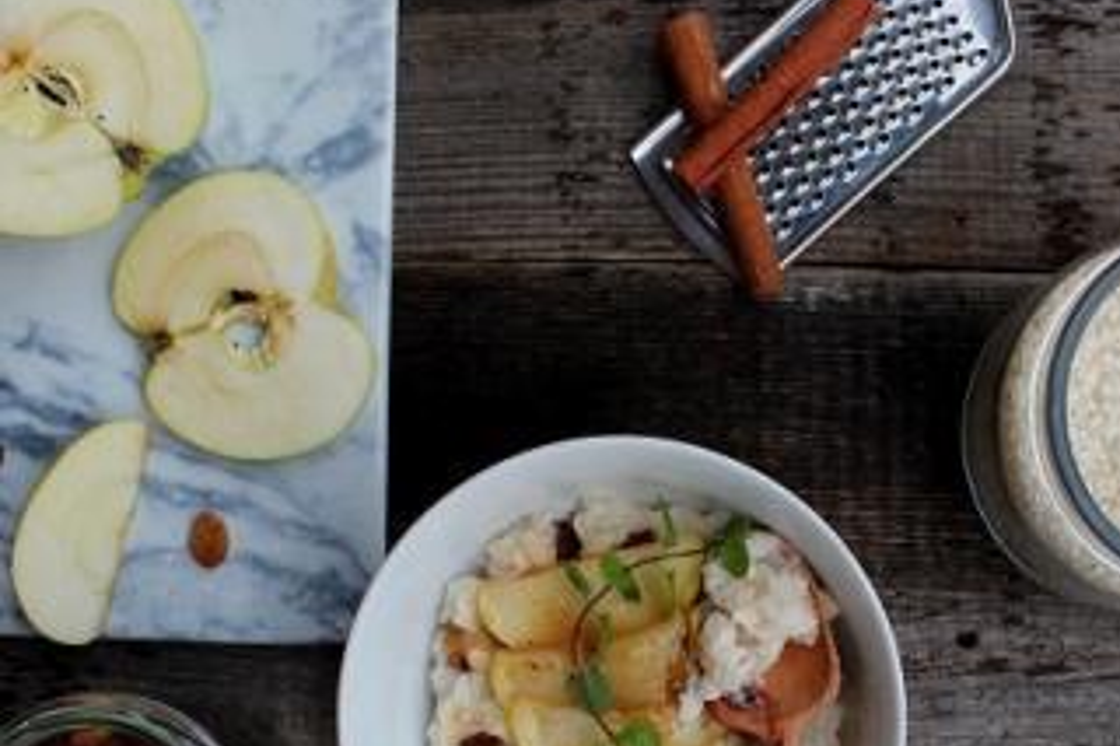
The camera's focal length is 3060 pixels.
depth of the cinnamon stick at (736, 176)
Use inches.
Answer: approx. 32.5 inches
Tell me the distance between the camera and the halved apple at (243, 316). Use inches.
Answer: approx. 32.8 inches
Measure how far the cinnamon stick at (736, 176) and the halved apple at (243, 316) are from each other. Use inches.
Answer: approx. 5.5 inches
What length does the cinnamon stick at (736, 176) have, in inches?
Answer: approx. 3.1 inches
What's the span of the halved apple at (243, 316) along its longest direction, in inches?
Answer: approx. 3.2 inches
